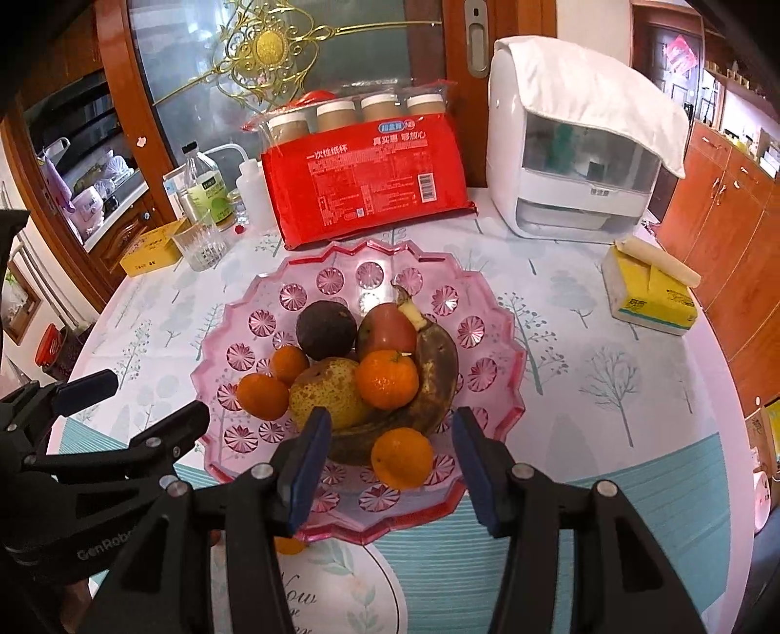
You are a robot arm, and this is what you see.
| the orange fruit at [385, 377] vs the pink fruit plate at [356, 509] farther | orange fruit |
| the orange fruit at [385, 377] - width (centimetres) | 4.5 |
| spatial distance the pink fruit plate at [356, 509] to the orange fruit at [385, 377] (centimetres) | 9.2 |
